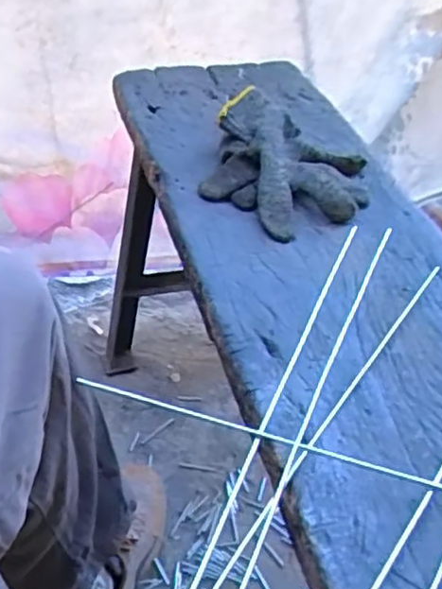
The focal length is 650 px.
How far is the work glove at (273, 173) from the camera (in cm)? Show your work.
Opposite edges: (218, 112), (365, 208)
Real size ≈ 17.5 cm
Size in pixels = √((365 − 218)² + (208 − 112)²) = 176 px
Distance = focal length × real size ÷ size in pixels = 650 × 17.5 ÷ 176 = 64.6 cm
